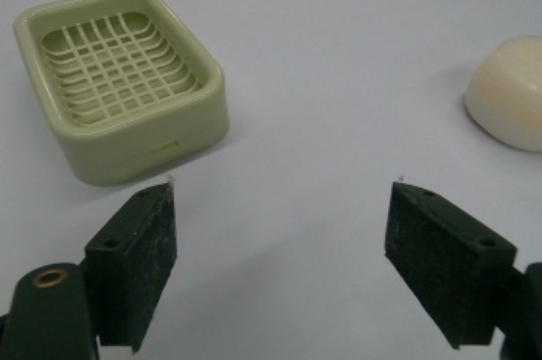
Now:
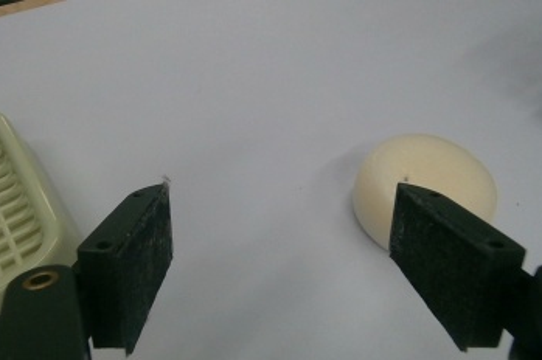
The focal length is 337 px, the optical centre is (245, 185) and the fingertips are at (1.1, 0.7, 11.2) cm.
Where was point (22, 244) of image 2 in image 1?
[176, 89]
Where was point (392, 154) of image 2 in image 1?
[516, 52]
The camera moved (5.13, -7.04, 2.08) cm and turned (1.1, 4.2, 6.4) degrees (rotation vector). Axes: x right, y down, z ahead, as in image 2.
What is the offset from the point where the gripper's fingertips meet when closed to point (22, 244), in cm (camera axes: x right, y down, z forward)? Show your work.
Same point in image 1: (176, 89)
Lens distortion: small
With the camera's turn undone = (176, 89) rotated by (-1.1, -4.2, -6.4) degrees = (140, 104)
Disparity in y = 104 - 244 = -140 px
Pixels from centre = 104 - 185 = -81 px
Depth = (focal length * move down - pixels from centre * move ahead) / disparity = (337 * (-7.04) - (-81) * 2.08) / (-140) = (-2372.48 - (-168.48)) / (-140) = -2204 / (-140) = 15.7 cm
Right of the camera = (x - centre x) * depth / focal length = (22 - 245) * 15.7 / 337 = -10.4 cm
Down from the camera = (y - centre y) * depth / focal length = (244 - 185) * 15.7 / 337 = 2.7 cm
From the fingertips = (right, down, depth) - fingertips = (-10.4, 2.7, 15.7) - (1.1, 0.7, 11.2) = (-11.5, 2.0, 4.5) cm
Would the fingertips close on that exact spot? no
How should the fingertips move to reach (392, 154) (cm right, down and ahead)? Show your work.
Same point in image 1: (516, 52)
Lens distortion: small
With the camera's turn undone = (516, 52) rotated by (-1.1, -4.2, -6.4) degrees = (461, 40)
Disparity in y = 40 - 154 = -114 px
Pixels from centre = 40 - 185 = -145 px
Depth = (focal length * move down - pixels from centre * move ahead) / disparity = (337 * (-7.04) - (-145) * 2.08) / (-114) = (-2372.48 - (-301.6)) / (-114) = -2070.88 / (-114) = 18.2 cm
Right of the camera = (x - centre x) * depth / focal length = (392 - 245) * 18.2 / 337 = 7.9 cm
Down from the camera = (y - centre y) * depth / focal length = (154 - 185) * 18.2 / 337 = -1.7 cm
From the fingertips = (right, down, depth) - fingertips = (7.9, -1.7, 18.2) - (1.1, 0.7, 11.2) = (6.8, -2.4, 7.0) cm
Would the fingertips close on that exact spot? no
